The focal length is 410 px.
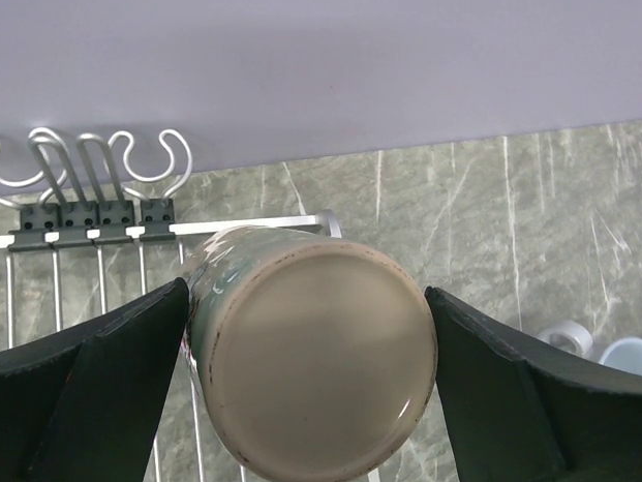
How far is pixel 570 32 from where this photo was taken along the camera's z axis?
0.813 ft

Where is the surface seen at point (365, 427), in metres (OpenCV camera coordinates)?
(0.012, 0.052, 0.113)

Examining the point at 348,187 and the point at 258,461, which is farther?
the point at 348,187

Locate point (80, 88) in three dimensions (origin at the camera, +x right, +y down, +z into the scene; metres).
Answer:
(-0.113, -0.071, 0.189)

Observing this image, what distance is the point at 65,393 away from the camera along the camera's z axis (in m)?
0.078

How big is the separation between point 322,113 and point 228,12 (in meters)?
0.116

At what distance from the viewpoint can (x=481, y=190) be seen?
39.8cm

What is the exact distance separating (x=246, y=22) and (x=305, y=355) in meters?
0.143

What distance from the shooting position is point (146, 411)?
114 mm

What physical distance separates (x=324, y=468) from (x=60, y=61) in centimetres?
18.6

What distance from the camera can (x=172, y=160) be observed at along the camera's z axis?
269mm

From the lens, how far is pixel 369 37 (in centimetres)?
20.4

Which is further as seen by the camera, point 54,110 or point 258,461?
point 54,110

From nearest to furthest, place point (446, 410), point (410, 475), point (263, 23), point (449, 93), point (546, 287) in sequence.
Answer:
1. point (446, 410)
2. point (263, 23)
3. point (449, 93)
4. point (410, 475)
5. point (546, 287)

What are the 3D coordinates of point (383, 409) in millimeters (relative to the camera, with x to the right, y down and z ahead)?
(18, 48, 114)

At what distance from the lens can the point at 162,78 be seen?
0.196 m

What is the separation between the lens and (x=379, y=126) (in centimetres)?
32.2

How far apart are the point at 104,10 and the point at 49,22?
0.021 meters

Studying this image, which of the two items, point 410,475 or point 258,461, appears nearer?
point 258,461

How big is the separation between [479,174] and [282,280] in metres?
0.349

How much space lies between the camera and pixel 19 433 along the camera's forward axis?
67 millimetres

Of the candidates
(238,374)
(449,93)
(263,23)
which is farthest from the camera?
(449,93)

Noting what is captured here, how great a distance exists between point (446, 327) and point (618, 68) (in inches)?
12.77
